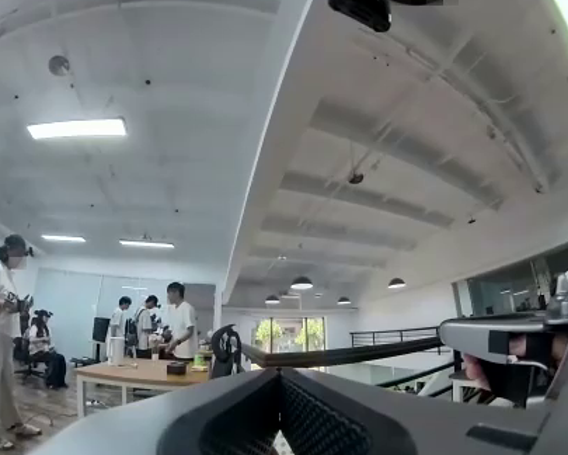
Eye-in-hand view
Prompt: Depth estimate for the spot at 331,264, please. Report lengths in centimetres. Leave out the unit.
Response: 717.3

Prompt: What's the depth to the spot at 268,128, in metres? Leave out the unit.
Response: 1.162

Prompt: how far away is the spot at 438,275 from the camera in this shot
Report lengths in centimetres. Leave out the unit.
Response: 559.3

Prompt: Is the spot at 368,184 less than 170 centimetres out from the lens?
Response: Nope.

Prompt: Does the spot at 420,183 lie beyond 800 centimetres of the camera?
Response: Nope.

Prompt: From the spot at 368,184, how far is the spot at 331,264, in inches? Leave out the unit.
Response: 142.9

